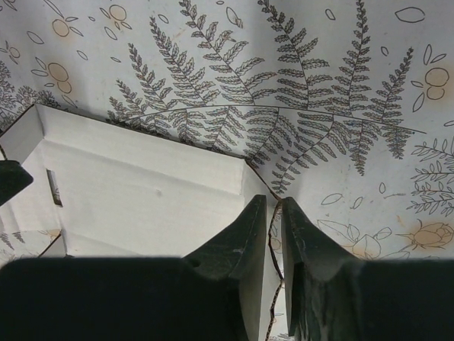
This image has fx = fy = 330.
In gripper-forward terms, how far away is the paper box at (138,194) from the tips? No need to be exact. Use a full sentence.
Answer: Moving straight along its axis, the tool tip reaches the level of the paper box at (138,194) after 31 mm.
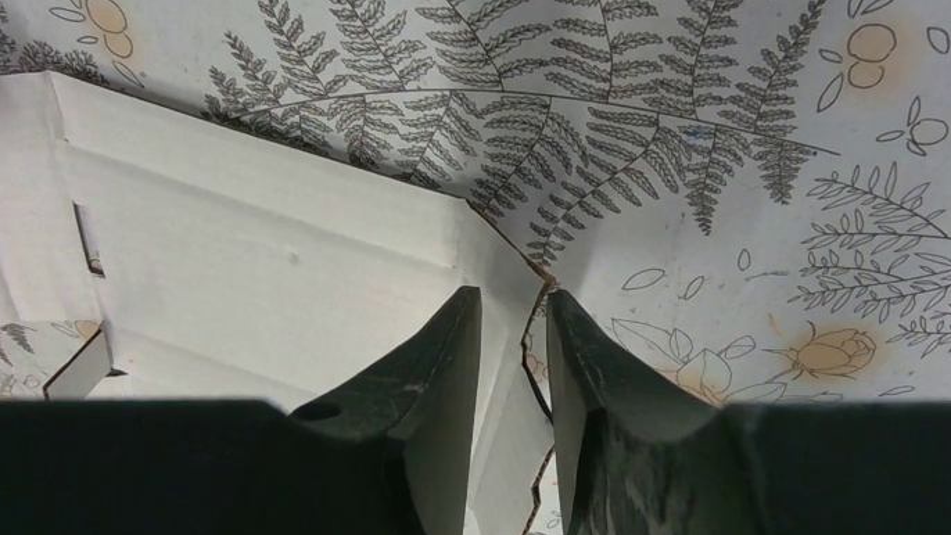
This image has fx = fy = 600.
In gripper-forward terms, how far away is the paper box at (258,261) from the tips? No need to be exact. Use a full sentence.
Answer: Moving straight along its axis, the tool tip reaches the level of the paper box after 29 mm.
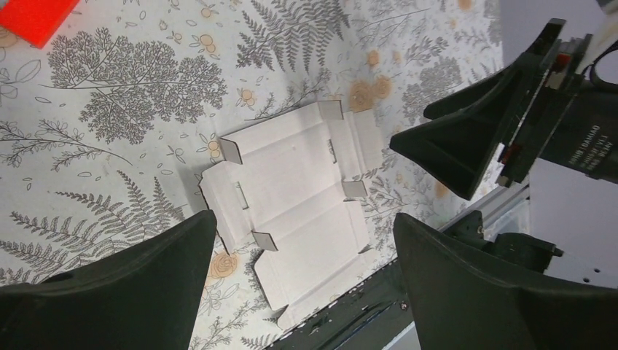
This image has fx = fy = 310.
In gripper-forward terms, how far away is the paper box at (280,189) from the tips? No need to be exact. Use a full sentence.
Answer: Moving straight along its axis, the tool tip reaches the level of the paper box at (280,189) after 128 mm.
